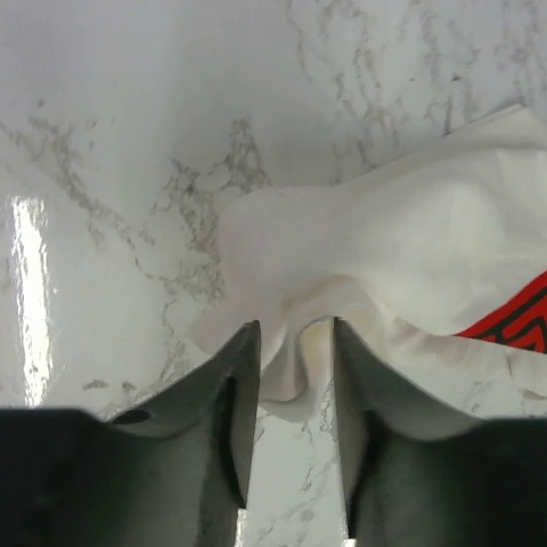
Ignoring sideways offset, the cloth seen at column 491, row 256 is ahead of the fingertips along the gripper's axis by 13.7 cm.
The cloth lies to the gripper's right.
